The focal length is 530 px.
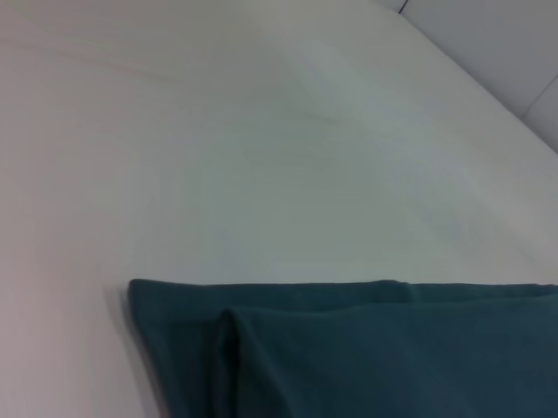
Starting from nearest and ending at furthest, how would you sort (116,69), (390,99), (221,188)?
(221,188), (116,69), (390,99)

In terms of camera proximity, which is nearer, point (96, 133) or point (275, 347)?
point (275, 347)

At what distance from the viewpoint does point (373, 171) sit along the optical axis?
1.562 feet

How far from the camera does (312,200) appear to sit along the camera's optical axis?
0.383 meters

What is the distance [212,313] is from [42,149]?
0.426ft

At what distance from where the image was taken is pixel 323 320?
276mm

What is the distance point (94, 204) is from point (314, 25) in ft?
1.898

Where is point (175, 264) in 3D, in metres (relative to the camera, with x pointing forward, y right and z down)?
(0.267, -0.049, 0.026)

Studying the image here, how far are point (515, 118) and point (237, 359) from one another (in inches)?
35.03

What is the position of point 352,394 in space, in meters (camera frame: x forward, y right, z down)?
(0.247, 0.037, 0.085)

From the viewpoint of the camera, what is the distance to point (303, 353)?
9.82 inches

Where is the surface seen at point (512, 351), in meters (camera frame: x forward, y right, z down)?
(0.348, 0.155, 0.090)

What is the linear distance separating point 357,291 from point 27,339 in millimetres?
182

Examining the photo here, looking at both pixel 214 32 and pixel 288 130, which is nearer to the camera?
pixel 288 130

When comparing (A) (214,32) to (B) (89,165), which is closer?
(B) (89,165)

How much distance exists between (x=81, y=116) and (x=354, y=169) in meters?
0.232

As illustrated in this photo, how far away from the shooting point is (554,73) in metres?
0.954

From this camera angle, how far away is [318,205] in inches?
15.08

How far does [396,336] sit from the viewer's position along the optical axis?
0.295 meters

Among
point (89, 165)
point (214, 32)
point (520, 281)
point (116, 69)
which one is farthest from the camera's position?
point (214, 32)

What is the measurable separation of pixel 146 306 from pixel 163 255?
39 mm

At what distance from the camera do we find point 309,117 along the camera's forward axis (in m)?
0.501

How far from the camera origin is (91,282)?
0.765 feet
